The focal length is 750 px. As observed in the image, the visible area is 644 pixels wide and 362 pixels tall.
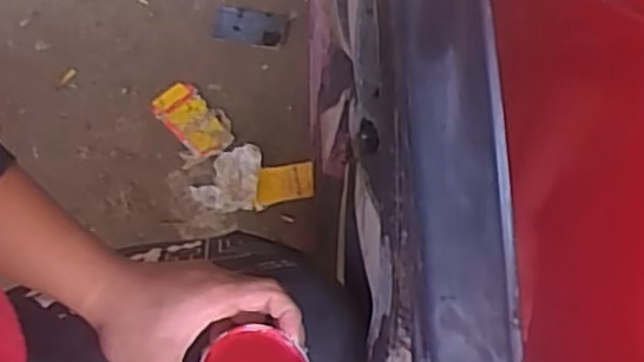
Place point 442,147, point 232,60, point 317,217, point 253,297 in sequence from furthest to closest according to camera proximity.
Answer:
point 232,60 > point 317,217 > point 253,297 > point 442,147

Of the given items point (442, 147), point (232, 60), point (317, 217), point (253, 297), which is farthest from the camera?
point (232, 60)

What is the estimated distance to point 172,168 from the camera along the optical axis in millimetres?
1095

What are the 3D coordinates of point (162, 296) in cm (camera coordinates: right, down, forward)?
(-11.0, 8.0, 51.7)

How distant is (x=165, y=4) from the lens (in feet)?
4.12

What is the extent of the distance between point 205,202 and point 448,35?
32.48 inches

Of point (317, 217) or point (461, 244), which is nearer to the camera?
point (461, 244)

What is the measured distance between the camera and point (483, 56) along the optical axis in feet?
0.90

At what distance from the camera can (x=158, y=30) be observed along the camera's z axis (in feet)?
4.02

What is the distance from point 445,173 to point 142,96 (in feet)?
3.05

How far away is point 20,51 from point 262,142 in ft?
1.38

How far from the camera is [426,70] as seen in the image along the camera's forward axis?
298 millimetres

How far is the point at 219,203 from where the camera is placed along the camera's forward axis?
3.521 feet

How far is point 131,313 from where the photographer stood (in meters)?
0.51

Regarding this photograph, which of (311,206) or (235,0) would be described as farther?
(235,0)

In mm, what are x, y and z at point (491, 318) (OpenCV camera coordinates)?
(68, 55, 299)

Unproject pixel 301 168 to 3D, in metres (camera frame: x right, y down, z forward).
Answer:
(-0.030, -0.019, 1.094)

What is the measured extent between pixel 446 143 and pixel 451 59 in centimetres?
3.3

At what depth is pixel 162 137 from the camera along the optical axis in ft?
3.69

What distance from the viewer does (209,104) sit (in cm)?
115.8

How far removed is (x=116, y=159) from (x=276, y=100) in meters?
0.26

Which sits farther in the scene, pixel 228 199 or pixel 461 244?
pixel 228 199

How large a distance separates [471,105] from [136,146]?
895 mm
